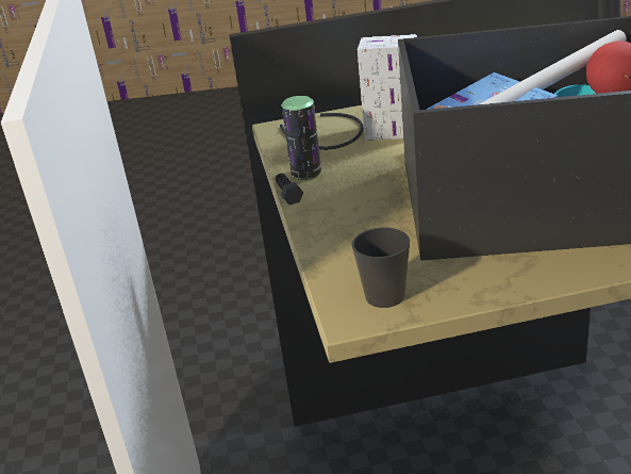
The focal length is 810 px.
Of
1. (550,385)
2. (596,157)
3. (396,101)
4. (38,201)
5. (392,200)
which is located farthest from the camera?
(550,385)

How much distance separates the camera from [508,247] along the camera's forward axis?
111.9 cm

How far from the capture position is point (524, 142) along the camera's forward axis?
1.04 m

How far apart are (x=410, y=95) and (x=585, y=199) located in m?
0.27

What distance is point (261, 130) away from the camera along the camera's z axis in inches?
62.41

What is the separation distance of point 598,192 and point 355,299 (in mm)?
349

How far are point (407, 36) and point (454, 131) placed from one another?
0.46m

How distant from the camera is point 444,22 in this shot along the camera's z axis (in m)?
1.67

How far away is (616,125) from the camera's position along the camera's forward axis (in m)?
1.02

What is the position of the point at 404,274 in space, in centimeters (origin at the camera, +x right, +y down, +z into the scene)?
(11.3, 4.7, 103.3)

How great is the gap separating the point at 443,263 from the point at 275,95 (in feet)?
2.29

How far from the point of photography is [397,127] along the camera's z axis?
1.47 meters

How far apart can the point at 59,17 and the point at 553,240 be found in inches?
29.68

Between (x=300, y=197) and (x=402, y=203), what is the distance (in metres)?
0.17

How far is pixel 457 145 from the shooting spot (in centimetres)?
104.2

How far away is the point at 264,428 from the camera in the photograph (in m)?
2.14

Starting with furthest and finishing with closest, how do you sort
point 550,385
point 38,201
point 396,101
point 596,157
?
point 550,385, point 396,101, point 596,157, point 38,201

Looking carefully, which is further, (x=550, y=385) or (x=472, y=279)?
(x=550, y=385)

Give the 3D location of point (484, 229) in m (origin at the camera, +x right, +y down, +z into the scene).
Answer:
(0.229, -0.010, 1.105)

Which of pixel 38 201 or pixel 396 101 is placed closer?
pixel 38 201

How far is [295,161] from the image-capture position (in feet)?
4.48

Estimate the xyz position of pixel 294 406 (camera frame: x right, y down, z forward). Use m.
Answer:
(-0.055, 0.436, 2.102)

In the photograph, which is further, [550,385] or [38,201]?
[550,385]
